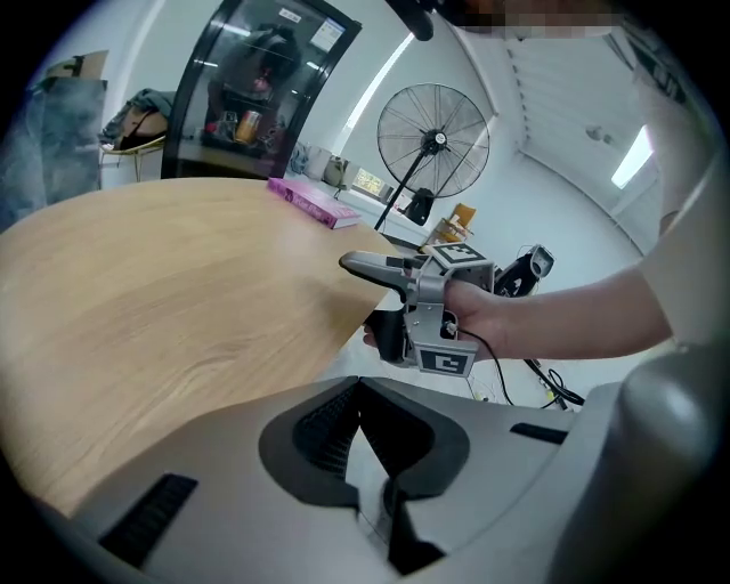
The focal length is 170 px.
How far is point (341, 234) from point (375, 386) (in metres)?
0.360

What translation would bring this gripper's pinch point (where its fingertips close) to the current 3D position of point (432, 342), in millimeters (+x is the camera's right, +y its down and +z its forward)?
(51, -11, 28)

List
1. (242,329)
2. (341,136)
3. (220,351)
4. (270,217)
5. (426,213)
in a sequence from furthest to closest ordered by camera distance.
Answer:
(426,213) → (341,136) → (270,217) → (242,329) → (220,351)

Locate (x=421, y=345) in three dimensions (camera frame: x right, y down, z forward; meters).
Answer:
(0.050, 0.045, 0.141)

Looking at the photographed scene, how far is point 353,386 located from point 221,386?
93mm

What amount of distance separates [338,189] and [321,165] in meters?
0.249

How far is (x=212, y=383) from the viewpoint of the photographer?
8.9 centimetres

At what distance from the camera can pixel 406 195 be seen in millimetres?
2023

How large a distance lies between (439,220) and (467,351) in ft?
9.148

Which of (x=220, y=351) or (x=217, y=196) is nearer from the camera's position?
(x=220, y=351)

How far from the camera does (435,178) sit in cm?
105.0

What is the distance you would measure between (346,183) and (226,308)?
4.964 ft

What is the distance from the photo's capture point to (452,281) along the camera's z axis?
16.8 centimetres

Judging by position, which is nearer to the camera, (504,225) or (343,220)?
(343,220)

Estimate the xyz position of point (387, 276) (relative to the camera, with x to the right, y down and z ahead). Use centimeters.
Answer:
(2.6, -1.8, 18.7)

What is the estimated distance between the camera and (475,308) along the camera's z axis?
0.501ft

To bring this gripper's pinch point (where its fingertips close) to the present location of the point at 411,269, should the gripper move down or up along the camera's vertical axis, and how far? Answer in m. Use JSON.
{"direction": "up", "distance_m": 0.081}

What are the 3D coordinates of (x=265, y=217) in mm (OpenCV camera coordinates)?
(-181, -141, 281)

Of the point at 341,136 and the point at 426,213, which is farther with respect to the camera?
the point at 426,213

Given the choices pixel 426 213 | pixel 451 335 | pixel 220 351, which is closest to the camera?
pixel 220 351

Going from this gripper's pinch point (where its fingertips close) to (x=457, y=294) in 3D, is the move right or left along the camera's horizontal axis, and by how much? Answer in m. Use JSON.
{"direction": "right", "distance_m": 0.086}

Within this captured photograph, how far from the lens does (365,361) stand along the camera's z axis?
2.349 feet

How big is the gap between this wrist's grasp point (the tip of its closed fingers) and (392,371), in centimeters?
71.6

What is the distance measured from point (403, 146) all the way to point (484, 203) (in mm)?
2649

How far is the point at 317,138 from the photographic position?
3.641 ft

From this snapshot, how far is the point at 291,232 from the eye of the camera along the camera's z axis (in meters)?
0.288

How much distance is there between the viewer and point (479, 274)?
0.178m
